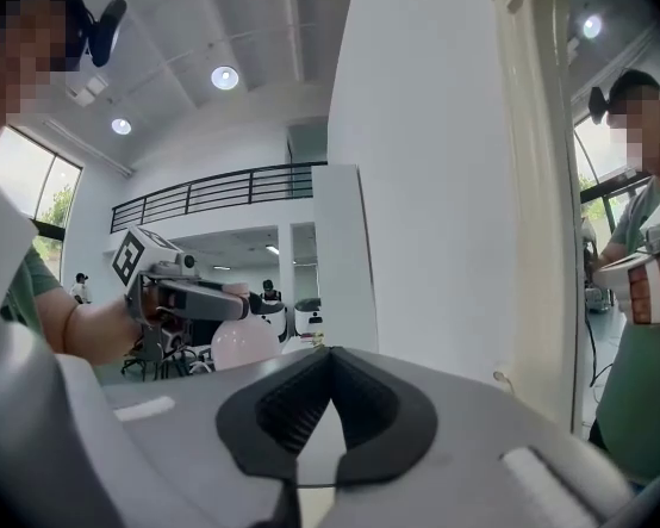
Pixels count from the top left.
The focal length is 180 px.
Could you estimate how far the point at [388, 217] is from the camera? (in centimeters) ~55.3cm
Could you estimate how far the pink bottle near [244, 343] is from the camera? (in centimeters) ~18.3cm
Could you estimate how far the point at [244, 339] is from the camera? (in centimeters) ~18.4cm
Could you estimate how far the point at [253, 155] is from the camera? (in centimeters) ~336.3cm
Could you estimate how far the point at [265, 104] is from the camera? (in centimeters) ~331.2cm
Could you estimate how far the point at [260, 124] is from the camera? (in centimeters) ~338.1cm
